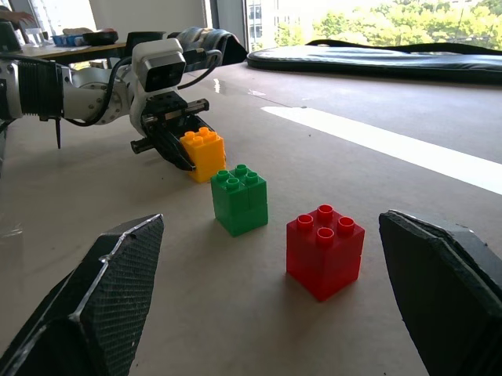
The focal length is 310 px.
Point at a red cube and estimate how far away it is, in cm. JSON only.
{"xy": [325, 239], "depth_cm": 15.2}
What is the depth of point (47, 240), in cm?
23.7
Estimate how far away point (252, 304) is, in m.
0.170
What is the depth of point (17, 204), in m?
0.287
